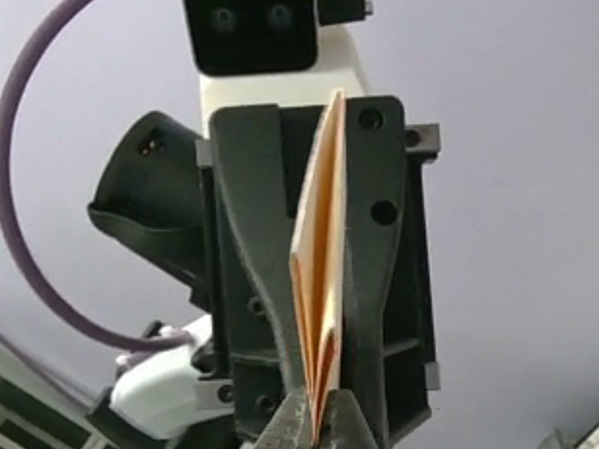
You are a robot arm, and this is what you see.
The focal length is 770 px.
Now determine: the surface at (444,10) or the surface at (195,20), which is farther from the camera? The surface at (444,10) is deeper.
Need depth of the surface at (502,325) from the camera. The depth is 82.6 cm.
Camera-to-surface at (574,59) range? That's 74.1 cm.
How far is the surface at (533,311) from where the picture was taken? It's about 81.6 cm away.
Let me know the depth of the surface at (493,34). It's roughly 74.5 cm from the lens.
